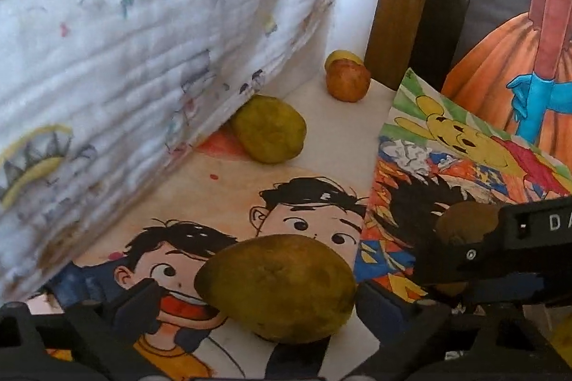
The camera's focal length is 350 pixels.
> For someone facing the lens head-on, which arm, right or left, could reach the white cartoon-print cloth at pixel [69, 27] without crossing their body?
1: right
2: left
1
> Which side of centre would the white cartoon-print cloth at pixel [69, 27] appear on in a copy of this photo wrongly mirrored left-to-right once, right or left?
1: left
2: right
2
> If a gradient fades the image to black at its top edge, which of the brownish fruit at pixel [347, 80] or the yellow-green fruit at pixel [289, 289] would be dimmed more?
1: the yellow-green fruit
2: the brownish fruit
2
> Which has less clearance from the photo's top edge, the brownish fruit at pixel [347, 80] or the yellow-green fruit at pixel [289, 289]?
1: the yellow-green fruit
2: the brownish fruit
2
